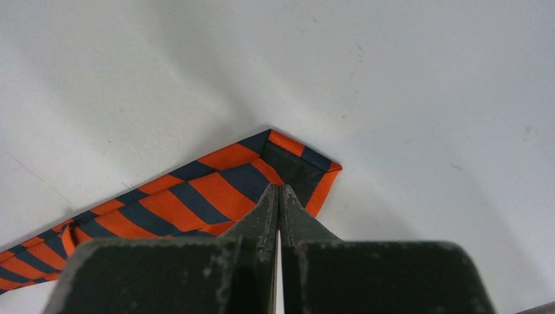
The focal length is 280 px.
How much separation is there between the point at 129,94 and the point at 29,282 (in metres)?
0.282

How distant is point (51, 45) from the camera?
0.202 m

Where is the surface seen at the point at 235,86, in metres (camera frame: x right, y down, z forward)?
(-0.027, -0.044, 0.173)

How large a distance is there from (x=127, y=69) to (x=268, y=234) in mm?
168

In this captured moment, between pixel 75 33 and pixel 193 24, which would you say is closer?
pixel 193 24

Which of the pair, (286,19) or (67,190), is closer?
(286,19)

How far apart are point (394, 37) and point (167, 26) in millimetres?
132

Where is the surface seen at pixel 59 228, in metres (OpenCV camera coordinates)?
(-0.208, 0.068, 0.264)

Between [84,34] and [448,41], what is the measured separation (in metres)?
0.224

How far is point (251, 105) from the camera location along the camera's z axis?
0.174 m

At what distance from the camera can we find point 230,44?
0.165 metres

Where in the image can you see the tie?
(216, 189)

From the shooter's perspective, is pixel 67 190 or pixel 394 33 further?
pixel 67 190

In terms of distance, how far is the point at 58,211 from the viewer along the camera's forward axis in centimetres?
26.5

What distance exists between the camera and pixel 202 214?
202 millimetres

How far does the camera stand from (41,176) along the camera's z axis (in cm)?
25.4

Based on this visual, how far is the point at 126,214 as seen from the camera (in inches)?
9.02

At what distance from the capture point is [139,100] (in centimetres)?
19.6
